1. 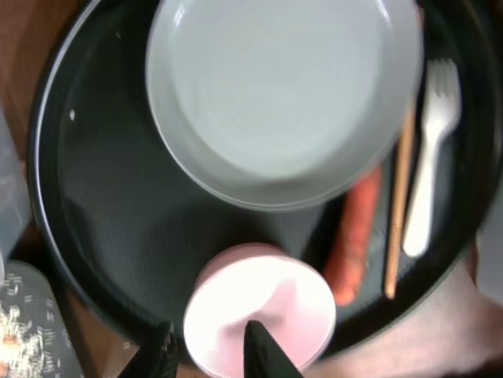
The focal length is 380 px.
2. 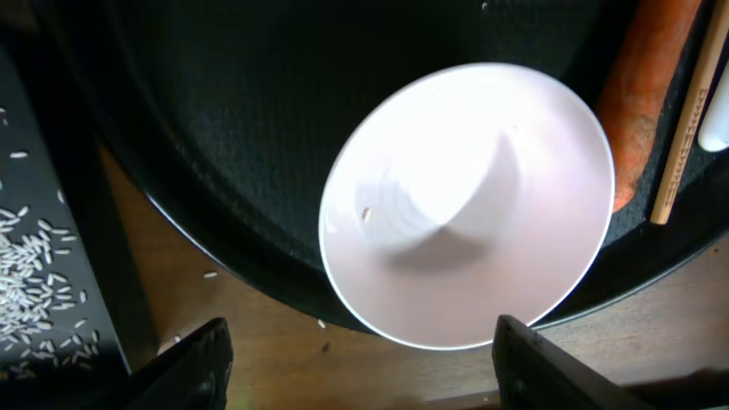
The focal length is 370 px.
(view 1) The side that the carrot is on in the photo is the right.
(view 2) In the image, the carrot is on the right.
